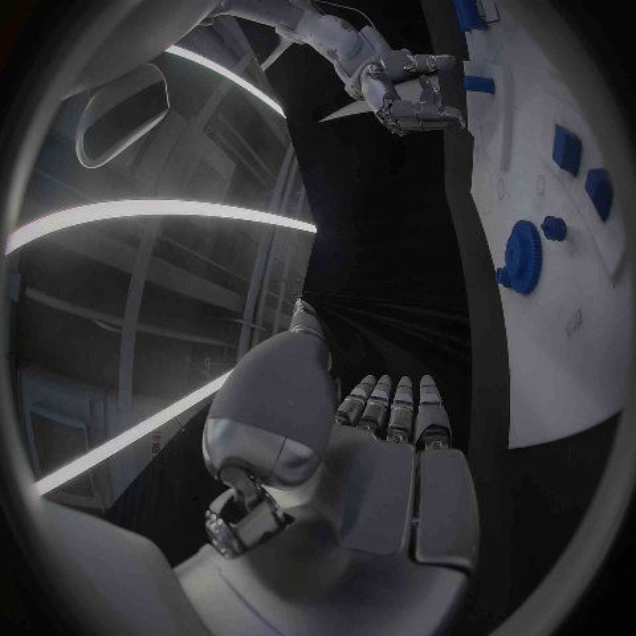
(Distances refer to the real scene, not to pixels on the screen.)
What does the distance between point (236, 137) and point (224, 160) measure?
431mm

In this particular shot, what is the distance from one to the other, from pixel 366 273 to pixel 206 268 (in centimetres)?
203.6

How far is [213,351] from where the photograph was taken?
88.88 inches

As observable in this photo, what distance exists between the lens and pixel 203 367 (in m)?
2.131

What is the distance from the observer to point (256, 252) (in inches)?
110.27

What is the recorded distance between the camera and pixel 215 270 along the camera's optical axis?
7.174 ft

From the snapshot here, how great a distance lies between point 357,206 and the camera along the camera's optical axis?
1.505m

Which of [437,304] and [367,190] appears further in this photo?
[367,190]

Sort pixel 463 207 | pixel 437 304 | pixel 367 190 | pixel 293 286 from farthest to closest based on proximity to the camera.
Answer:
pixel 293 286, pixel 367 190, pixel 437 304, pixel 463 207

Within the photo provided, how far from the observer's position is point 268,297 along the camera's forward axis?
3.050 metres

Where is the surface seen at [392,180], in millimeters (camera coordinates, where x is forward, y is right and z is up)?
(1200, 588, 893)

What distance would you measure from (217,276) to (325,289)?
1.626 meters

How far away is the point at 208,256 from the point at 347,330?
202.1cm

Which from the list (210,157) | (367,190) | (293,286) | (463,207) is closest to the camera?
(463,207)

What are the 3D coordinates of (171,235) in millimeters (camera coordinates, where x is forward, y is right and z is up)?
(1630, -1788, 819)

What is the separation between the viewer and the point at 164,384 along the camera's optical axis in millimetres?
1684

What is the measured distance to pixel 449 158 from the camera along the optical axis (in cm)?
37.6

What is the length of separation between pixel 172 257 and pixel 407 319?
251.4cm

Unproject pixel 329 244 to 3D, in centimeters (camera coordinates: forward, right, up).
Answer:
(174.8, 9.8, 61.3)

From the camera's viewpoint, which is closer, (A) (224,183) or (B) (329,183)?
(B) (329,183)

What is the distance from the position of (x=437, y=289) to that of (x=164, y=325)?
275.3cm

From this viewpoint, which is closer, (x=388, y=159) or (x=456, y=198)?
(x=456, y=198)

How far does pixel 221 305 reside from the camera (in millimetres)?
2338
